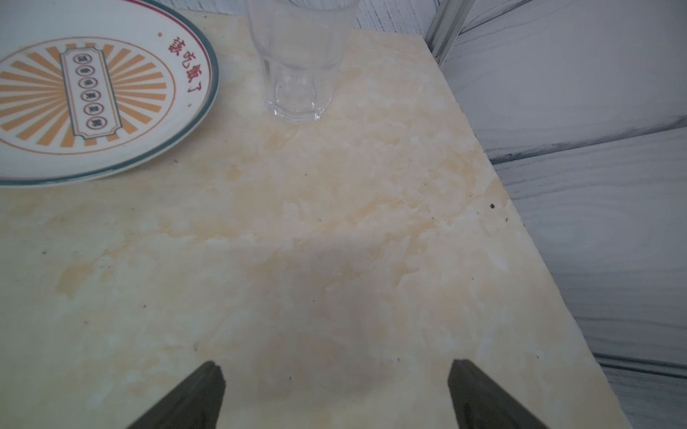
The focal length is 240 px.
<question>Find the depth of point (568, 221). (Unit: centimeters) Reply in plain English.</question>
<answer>Point (568, 221) sits 23.2 centimeters from the camera.</answer>
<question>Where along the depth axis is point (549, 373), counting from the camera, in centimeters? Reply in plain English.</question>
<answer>Point (549, 373) appears at a camera distance of 17.6 centimeters.</answer>
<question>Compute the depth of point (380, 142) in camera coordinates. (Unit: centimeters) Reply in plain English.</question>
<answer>The distance between the lens and point (380, 142) is 23.5 centimeters.</answer>
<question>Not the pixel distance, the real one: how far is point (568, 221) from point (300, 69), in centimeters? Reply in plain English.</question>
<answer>Straight-line distance, point (568, 221) to point (300, 69): 27.7 centimeters.</answer>
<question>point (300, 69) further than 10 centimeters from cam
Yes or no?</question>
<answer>yes</answer>
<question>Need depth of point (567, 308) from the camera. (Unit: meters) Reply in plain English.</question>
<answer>From the viewpoint of this photo, point (567, 308) is 0.204 meters away.</answer>
